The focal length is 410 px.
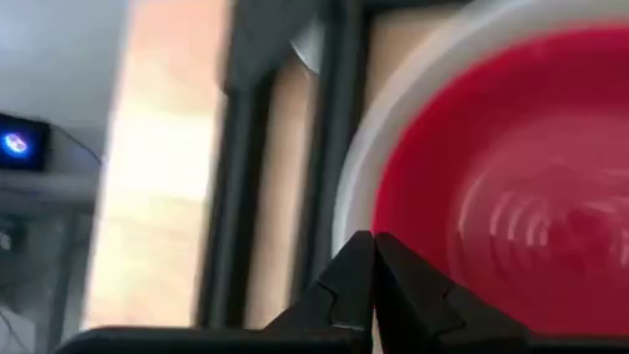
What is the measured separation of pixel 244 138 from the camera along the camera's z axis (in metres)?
0.219

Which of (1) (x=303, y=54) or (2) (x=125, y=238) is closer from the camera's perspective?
(1) (x=303, y=54)

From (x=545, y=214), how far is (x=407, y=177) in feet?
0.166

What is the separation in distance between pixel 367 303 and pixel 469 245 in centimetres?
9.4

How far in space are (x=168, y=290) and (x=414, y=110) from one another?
0.183 metres

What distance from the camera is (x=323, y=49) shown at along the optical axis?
19.6 cm

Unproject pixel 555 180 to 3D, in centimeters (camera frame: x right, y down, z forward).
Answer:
(8.5, 0.1, 13.8)

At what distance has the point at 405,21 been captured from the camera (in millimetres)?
188

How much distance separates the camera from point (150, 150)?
0.273 metres

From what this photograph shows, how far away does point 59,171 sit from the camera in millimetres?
1626

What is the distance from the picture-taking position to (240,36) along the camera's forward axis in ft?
0.724

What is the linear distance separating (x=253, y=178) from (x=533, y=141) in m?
0.138

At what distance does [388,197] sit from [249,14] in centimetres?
13.6

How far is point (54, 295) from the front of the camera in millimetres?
1501

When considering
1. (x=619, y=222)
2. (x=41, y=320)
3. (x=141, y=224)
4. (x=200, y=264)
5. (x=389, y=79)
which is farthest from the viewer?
(x=41, y=320)

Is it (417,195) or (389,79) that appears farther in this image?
(389,79)

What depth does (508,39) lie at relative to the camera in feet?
0.422

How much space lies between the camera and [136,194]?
27.5 centimetres

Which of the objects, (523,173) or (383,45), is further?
(383,45)

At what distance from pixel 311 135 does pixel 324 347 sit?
0.543 feet

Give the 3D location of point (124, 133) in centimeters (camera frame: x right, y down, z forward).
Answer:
(-13.3, -3.1, 28.8)

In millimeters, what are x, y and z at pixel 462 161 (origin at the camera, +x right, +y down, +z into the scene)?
(54, -6, 147)

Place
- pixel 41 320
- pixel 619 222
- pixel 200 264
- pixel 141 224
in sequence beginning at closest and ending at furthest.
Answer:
pixel 619 222, pixel 200 264, pixel 141 224, pixel 41 320
